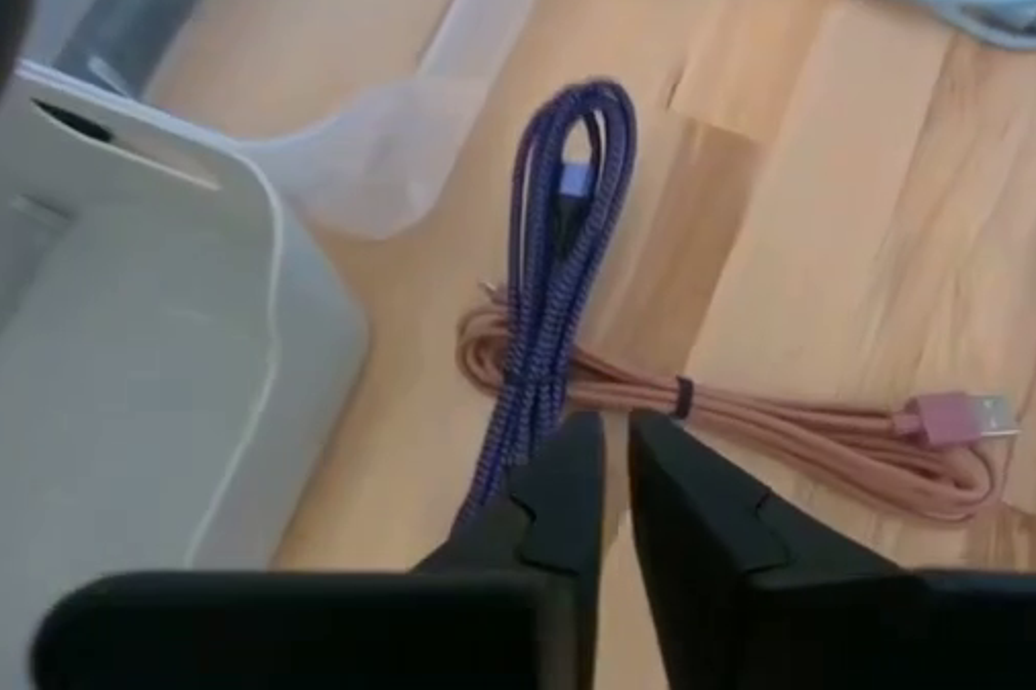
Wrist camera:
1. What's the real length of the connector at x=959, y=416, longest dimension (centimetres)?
Approx. 3.0 cm.
